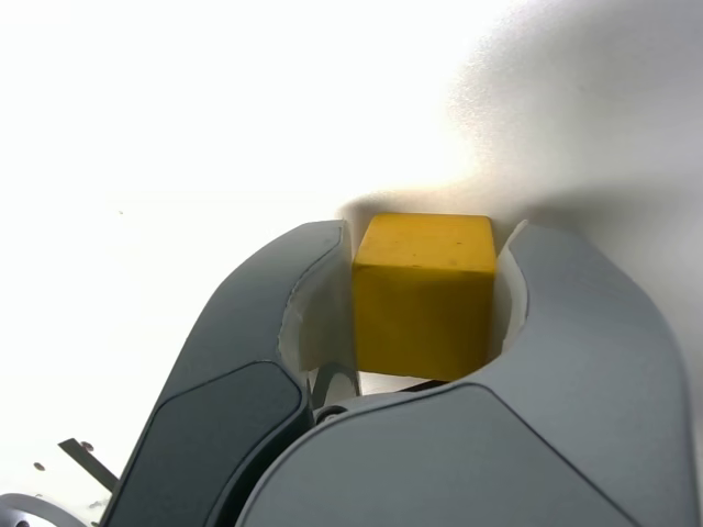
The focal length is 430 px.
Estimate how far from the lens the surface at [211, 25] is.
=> 136 millimetres.
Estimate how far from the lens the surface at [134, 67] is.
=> 149 millimetres.
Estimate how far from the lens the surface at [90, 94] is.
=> 158 millimetres.
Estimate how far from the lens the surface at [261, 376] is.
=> 73 millimetres.
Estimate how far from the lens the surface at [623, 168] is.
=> 130 millimetres.
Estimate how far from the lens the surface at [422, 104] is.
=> 134 millimetres.
